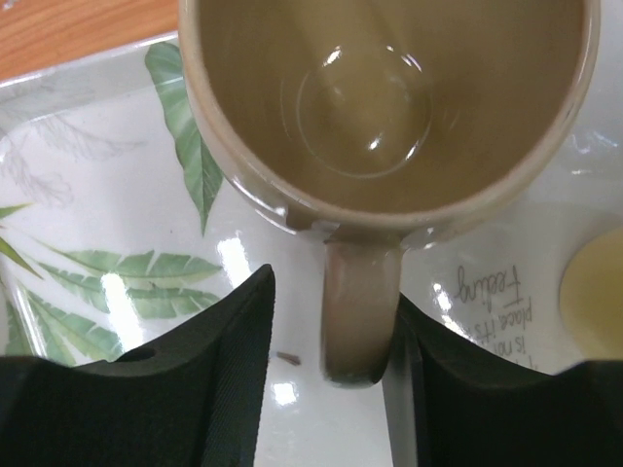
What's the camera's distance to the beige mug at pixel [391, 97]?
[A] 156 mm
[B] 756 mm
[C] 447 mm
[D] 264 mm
[A] 156 mm
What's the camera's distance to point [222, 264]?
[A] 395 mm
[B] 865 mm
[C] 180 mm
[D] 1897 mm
[C] 180 mm
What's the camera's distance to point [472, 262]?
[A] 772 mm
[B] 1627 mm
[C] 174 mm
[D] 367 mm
[C] 174 mm
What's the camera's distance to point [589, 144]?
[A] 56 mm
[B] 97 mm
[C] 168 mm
[C] 168 mm
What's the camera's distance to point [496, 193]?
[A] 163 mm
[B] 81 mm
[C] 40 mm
[B] 81 mm
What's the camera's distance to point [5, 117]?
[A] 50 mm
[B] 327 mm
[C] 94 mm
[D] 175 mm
[D] 175 mm
